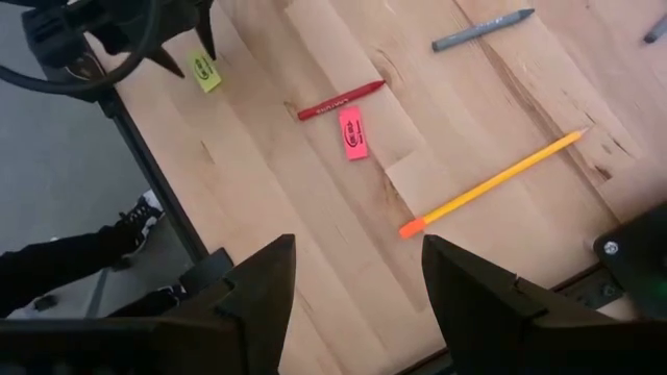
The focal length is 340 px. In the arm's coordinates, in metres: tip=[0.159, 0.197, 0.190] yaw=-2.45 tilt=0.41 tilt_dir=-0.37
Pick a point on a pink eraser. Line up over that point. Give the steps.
Pink eraser: at (350, 114)
Spot straight below the gripper: (389, 209)
Gap right in the image ≈ -0.036 m
Gap up in the image ≈ 0.090 m
Image right, in the arm's axes = (cos(yaw), sin(yaw)) = (cos(-2.45), sin(-2.45)) = (-0.770, -0.638)
Image up, in the arm's axes = (-sin(yaw), cos(yaw)) = (0.638, -0.770)
Move = gap right × image right + gap up × image up = -0.036 × (-0.770, -0.638) + 0.090 × (0.638, -0.770) = (0.085, -0.046) m
New position = tip + move = (0.159, 0.197) + (0.085, -0.046) = (0.244, 0.151) m
Distance to move = √(0.085² + (-0.046)²) = 0.097 m
Lined up before moving (within 0.02 m)? 0.097 ≥ 0.02, so no
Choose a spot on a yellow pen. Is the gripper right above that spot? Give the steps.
Yellow pen: at (415, 227)
Spot straight below the gripper: (389, 209)
Gap right in the image ≈ 0.023 m
Gap up in the image ≈ -0.015 m
Image right, in the arm's axes = (cos(yaw), sin(yaw)) = (cos(-2.45), sin(-2.45)) = (-0.770, -0.638)
Image up, in the arm's axes = (-sin(yaw), cos(yaw)) = (0.638, -0.770)
Move = gap right × image right + gap up × image up = 0.023 × (-0.770, -0.638) + (-0.015) × (0.638, -0.770) = (-0.027, -0.003) m
New position = tip + move = (0.159, 0.197) + (-0.027, -0.003) = (0.132, 0.194) m
Distance to move = √((-0.027)² + (-0.003)²) = 0.027 m
Lined up (within 0.02 m)? 0.027 ≥ 0.02, so no
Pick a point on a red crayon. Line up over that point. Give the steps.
Red crayon: at (371, 88)
Spot straight below the gripper: (389, 209)
Gap right in the image ≈ -0.017 m
Gap up in the image ≈ 0.113 m
Image right, in the arm's axes = (cos(yaw), sin(yaw)) = (cos(-2.45), sin(-2.45)) = (-0.770, -0.638)
Image up, in the arm's axes = (-sin(yaw), cos(yaw)) = (0.638, -0.770)
Move = gap right × image right + gap up × image up = -0.017 × (-0.770, -0.638) + 0.113 × (0.638, -0.770) = (0.085, -0.076) m
New position = tip + move = (0.159, 0.197) + (0.085, -0.076) = (0.244, 0.121) m
Distance to move = √(0.085² + (-0.076)²) = 0.114 m
Lined up before moving (within 0.02 m)? 0.114 ≥ 0.02, so no
